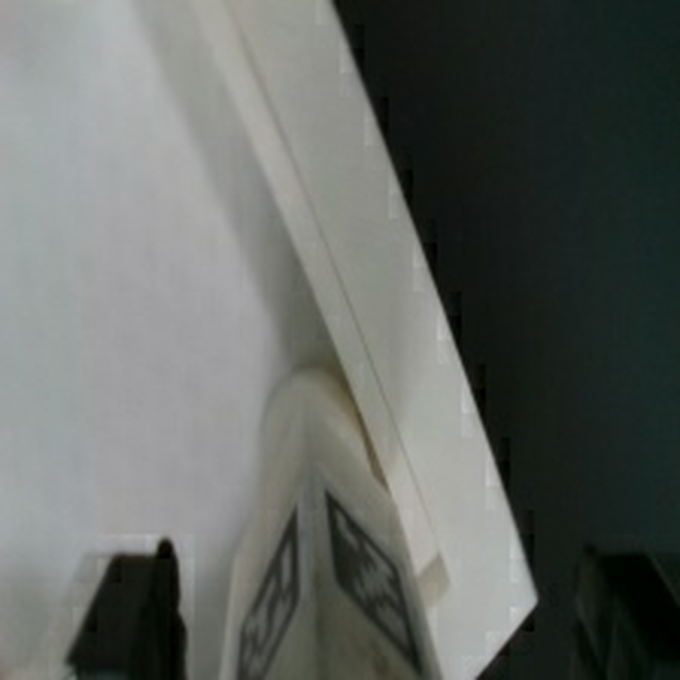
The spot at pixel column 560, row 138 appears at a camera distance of 155 mm.
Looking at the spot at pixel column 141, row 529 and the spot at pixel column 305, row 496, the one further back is the spot at pixel column 141, row 529.
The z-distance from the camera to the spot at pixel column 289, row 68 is 115 mm.
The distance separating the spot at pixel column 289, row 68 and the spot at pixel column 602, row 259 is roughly 112 mm.
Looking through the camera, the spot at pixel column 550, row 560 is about 174 mm away.
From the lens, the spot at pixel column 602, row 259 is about 162 mm away.
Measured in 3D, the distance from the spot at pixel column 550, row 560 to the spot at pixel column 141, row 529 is 141 mm.
